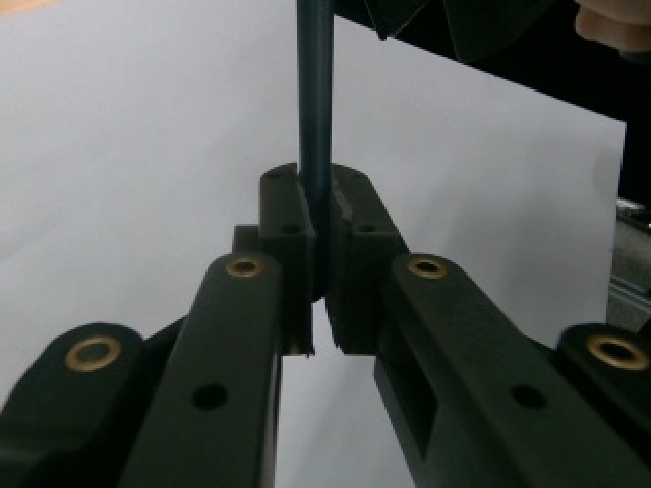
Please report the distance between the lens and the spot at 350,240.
The z-distance from the camera to the spot at 350,240 is 8.8cm.
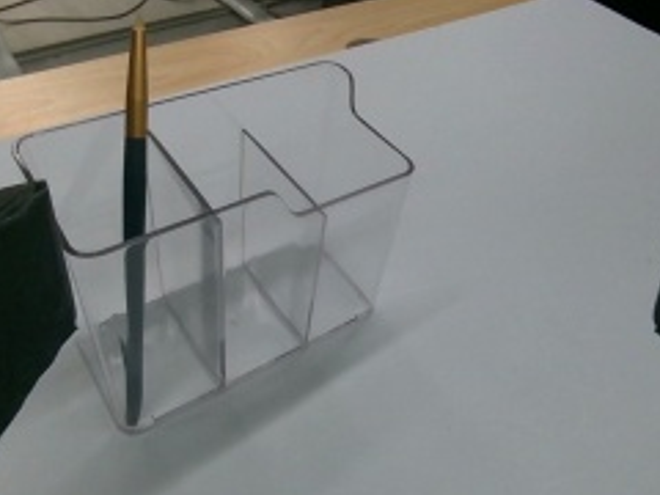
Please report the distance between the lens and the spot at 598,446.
The z-distance from the camera to the spot at 598,446 is 24.9cm.
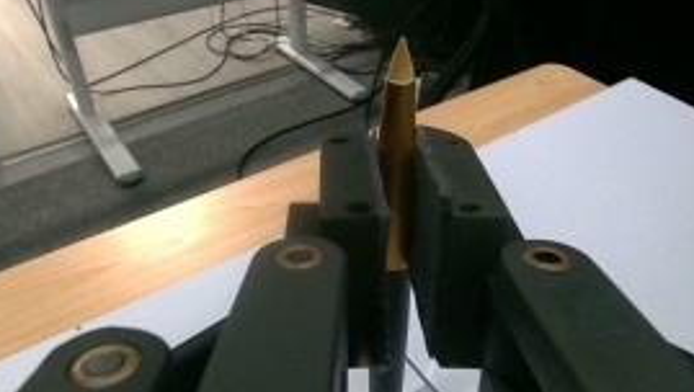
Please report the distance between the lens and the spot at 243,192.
The z-distance from the camera to the spot at 243,192 is 48.8cm.
